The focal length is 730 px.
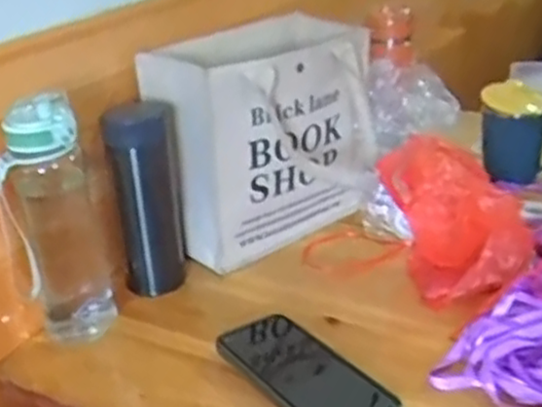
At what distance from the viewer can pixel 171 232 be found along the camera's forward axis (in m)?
0.758

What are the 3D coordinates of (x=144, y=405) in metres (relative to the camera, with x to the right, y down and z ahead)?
(-0.105, 0.167, 0.602)

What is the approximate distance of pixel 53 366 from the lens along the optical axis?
0.684 metres

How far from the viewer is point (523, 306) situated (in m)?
0.632

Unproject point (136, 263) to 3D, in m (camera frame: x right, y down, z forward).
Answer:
(-0.140, 0.062, 0.759)

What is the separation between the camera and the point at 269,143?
0.763m

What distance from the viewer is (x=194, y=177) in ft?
2.565

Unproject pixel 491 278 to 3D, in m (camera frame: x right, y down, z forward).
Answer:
(0.206, 0.070, 0.695)

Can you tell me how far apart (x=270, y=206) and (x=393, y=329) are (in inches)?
7.94

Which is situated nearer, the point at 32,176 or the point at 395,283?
the point at 32,176

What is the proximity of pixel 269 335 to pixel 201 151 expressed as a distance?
0.811ft

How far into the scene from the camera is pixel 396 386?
0.608 m

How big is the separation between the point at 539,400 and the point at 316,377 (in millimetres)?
376

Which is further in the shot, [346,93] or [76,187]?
[346,93]

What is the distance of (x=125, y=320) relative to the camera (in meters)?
0.731

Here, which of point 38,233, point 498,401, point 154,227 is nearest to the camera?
point 498,401

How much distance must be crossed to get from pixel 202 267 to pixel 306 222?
0.484 ft

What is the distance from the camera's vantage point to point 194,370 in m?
0.642

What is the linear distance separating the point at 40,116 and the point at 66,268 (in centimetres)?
16.1

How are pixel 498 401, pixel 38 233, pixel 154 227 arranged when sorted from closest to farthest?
1. pixel 498 401
2. pixel 38 233
3. pixel 154 227

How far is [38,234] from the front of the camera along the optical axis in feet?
2.150

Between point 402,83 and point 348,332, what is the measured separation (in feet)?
1.583

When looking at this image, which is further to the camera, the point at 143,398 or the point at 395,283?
the point at 395,283
